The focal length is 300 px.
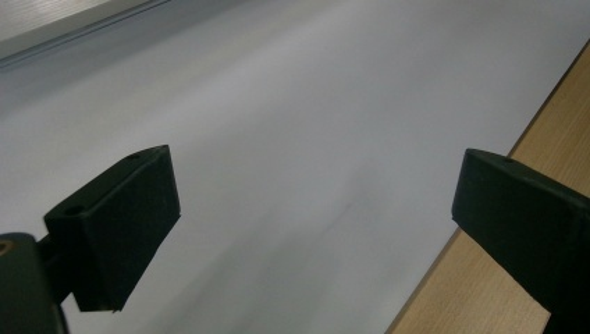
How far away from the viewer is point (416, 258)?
0.451ft

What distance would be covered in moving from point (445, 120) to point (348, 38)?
0.093m

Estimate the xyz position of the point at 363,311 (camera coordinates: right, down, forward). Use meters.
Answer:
(0.028, 0.059, 0.124)

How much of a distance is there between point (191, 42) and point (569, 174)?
0.250 m

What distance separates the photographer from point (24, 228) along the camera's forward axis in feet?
0.436

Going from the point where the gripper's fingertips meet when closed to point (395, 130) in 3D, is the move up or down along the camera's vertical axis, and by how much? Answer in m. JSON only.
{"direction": "up", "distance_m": 0.024}

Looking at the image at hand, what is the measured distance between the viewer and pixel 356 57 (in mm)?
211

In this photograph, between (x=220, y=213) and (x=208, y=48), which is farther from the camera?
(x=208, y=48)

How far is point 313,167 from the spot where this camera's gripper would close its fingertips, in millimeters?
48

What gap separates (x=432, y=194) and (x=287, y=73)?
115mm

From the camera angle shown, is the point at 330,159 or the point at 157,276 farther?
the point at 330,159

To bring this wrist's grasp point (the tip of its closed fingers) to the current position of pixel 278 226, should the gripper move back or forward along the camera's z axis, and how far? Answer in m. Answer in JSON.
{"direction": "forward", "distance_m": 0.030}

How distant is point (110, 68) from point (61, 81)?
28mm

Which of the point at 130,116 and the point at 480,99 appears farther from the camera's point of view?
the point at 480,99

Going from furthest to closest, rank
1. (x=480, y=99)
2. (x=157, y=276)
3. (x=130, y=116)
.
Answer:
(x=480, y=99) → (x=130, y=116) → (x=157, y=276)

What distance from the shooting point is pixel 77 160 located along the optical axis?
0.153 metres

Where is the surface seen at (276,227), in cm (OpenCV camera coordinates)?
(-0.9, 2.8, 14.1)

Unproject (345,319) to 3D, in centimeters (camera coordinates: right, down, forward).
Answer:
(2.0, 6.1, 12.1)

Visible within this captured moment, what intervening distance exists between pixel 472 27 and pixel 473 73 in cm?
5.8

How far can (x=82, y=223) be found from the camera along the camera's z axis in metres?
0.062

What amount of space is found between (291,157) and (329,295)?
71mm

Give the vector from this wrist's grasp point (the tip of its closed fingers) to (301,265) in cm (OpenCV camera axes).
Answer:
(-0.7, 4.1, 2.0)

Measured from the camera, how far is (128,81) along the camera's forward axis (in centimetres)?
18.5

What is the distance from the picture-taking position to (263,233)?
13.9 centimetres

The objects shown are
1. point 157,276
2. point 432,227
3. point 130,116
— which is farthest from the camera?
point 130,116

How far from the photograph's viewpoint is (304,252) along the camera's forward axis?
0.135 metres

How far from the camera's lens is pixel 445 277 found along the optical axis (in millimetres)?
135
